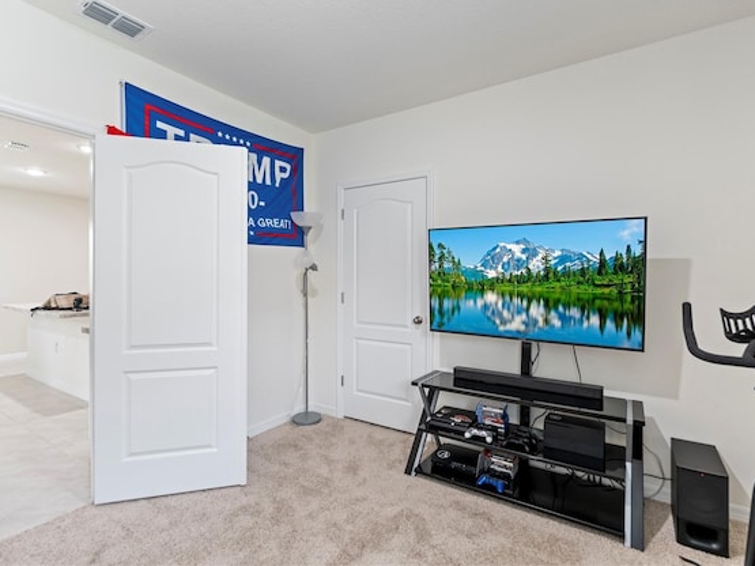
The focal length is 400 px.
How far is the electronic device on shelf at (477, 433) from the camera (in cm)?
238.4
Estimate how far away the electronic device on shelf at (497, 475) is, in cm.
243.0
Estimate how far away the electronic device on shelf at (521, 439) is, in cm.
229.5
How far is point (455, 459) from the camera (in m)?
2.598
